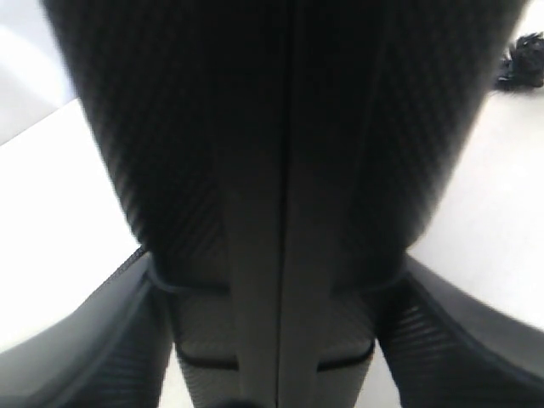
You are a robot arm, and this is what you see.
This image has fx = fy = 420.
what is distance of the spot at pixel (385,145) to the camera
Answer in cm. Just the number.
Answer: 6.2
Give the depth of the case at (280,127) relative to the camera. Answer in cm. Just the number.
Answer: 5.8
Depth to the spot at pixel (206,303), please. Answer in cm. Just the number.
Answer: 8.7
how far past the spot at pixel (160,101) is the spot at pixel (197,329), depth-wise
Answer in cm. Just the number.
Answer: 3.7
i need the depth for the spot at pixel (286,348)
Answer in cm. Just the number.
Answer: 9.8
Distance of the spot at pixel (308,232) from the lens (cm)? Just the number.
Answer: 7.2
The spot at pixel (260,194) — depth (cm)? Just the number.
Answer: 6.6
